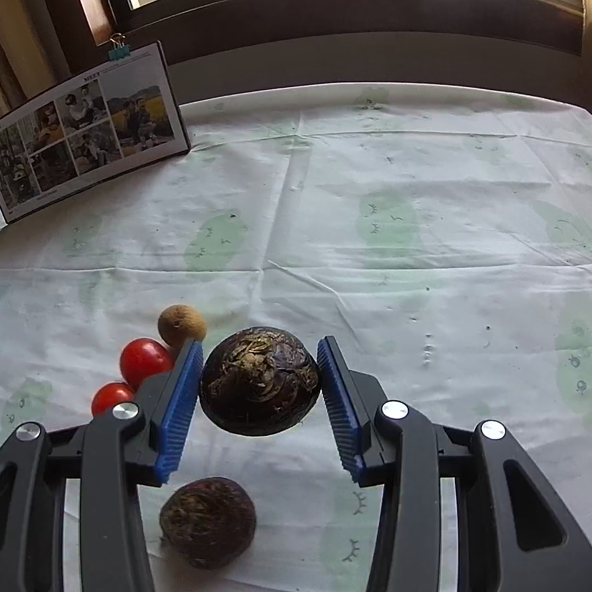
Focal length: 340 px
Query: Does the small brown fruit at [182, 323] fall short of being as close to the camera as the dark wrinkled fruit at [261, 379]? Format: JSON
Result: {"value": "yes"}
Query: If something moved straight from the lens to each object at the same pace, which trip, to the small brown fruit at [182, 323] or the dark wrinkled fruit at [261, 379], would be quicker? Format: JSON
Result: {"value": "the dark wrinkled fruit"}
